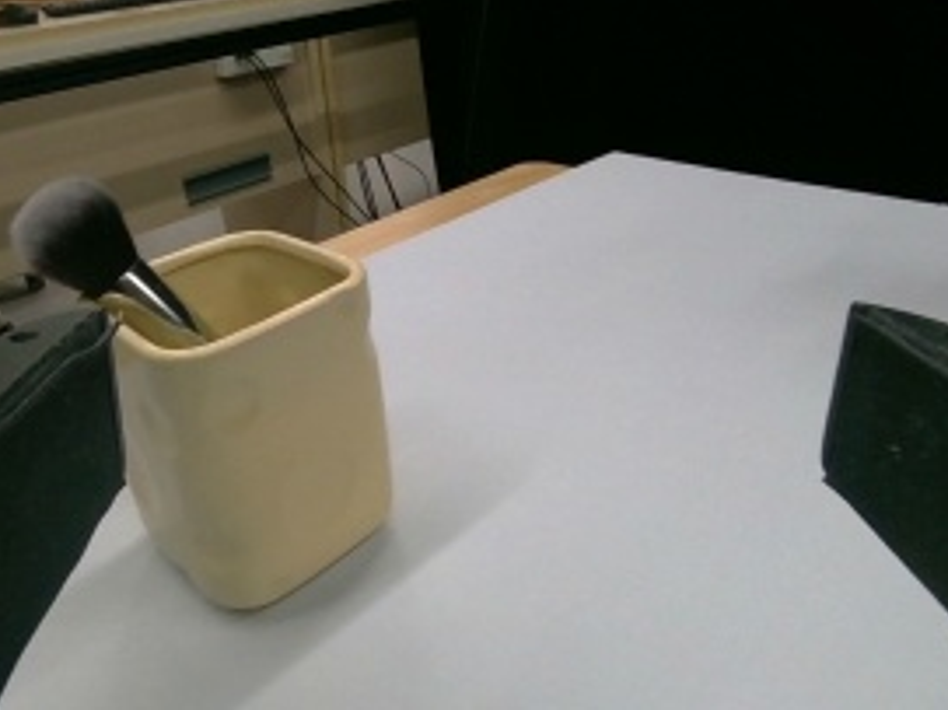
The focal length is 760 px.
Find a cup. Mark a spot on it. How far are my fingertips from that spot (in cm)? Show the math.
Where the fingertips would meet: at (454, 340), depth ≈ 11.4 cm
Cup: at (250, 407), depth ≈ 23.3 cm
Ahead = object depth - fingertip depth = 23.3 - 11.4 = 11.9 cm
Right of the fingertips ≈ -5.2 cm
Down from the fingertips ≈ 2.8 cm
Straight-line distance = sqrt(ahead^2 + right^2 + down^2) = sqrt(11.9^2 + (-5.2)^2 + 2.8^2) = 13.3 cm
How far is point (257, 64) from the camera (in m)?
1.572
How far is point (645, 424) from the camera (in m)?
0.344
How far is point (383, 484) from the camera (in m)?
0.288
